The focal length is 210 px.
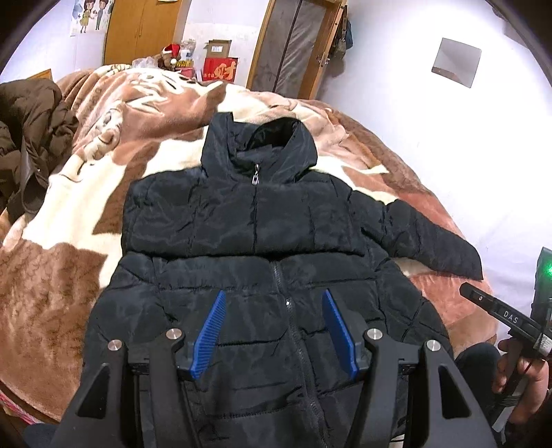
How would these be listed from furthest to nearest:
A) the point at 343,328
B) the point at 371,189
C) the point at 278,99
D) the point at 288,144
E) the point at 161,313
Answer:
1. the point at 278,99
2. the point at 371,189
3. the point at 288,144
4. the point at 161,313
5. the point at 343,328

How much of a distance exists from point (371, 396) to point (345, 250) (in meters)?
0.315

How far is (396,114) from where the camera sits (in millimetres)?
1320

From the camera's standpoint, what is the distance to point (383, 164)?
66.0 cm

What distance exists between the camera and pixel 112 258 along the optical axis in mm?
265

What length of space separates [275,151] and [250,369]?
0.465 meters

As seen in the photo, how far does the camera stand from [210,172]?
1.312 ft

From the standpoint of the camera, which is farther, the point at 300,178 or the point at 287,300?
the point at 300,178

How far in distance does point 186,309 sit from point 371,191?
544mm

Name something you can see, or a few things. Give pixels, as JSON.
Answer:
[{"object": "blanket", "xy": [69, 276]}]

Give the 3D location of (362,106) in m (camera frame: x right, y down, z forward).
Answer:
(0.902, -1.314, 1.702)

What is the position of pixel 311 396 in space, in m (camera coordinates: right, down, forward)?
(0.043, 0.177, 0.182)

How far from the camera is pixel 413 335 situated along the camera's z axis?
238mm

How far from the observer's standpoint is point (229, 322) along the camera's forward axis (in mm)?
223

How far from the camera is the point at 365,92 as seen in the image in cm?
160.2

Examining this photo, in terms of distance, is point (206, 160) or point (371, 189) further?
point (371, 189)

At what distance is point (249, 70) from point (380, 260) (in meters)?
2.801

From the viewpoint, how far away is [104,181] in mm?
360
